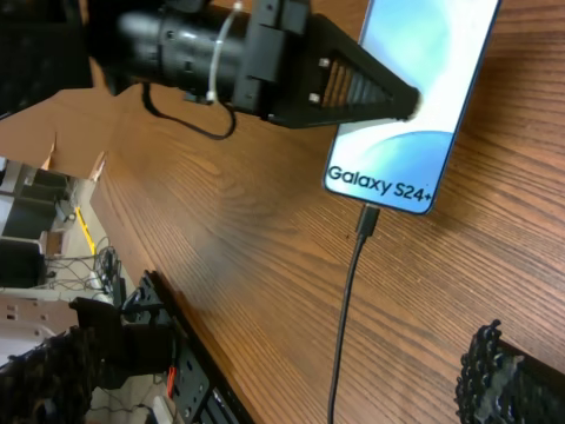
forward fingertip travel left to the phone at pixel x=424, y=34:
18.2 centimetres
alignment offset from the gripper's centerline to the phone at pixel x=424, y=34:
8.2 centimetres right, then 7.2 centimetres up
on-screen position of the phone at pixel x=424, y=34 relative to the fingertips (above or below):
above
